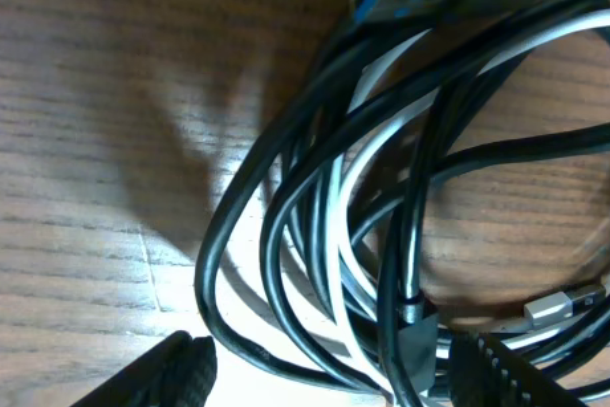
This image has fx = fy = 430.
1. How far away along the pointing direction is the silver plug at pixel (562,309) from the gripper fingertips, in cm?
3.8 cm.
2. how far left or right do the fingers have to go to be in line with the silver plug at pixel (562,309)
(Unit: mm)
Right: 74 mm.
